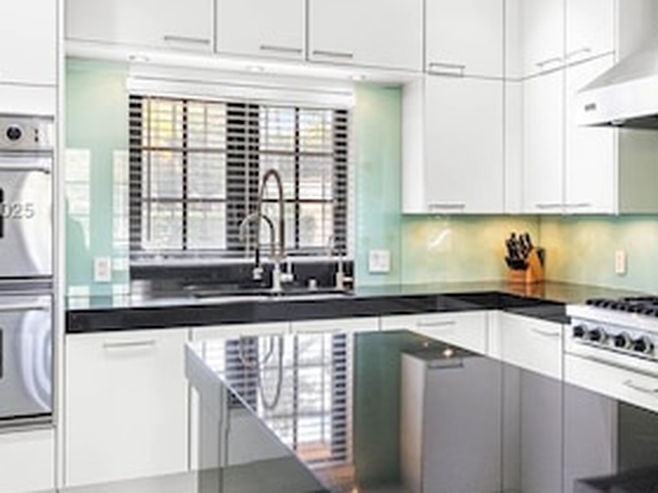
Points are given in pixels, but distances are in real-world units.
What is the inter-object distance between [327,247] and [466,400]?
2970 millimetres

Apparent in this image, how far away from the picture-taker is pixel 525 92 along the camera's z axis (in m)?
4.25

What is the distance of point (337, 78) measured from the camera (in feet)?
14.2

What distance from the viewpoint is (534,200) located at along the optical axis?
4.17m

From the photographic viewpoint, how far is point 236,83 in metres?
4.21

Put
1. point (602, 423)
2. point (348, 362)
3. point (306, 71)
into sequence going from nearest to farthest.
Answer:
point (602, 423) → point (348, 362) → point (306, 71)

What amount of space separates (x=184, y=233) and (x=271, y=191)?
18.9 inches

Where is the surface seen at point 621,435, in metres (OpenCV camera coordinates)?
(0.45, 0.29, 1.20)

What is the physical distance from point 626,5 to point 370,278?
6.43 feet

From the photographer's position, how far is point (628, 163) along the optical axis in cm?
355

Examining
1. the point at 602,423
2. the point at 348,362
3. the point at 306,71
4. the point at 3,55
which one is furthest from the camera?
the point at 306,71

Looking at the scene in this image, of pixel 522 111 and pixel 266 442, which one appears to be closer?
pixel 266 442

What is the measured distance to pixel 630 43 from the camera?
3.50 m

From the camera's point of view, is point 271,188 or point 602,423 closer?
point 602,423

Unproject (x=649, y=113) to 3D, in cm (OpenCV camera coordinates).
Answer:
(126, -52, 301)

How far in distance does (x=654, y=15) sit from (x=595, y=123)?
2.22 ft

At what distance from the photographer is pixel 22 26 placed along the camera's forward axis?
338 cm

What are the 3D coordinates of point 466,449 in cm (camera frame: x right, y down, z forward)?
(20, 30, 118)

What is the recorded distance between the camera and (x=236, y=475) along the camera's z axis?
69.1 inches

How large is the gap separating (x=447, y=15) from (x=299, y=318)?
69.3 inches

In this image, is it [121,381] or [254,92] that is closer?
[121,381]

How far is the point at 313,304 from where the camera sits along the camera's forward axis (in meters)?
3.73

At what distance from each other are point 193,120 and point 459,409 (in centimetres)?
305
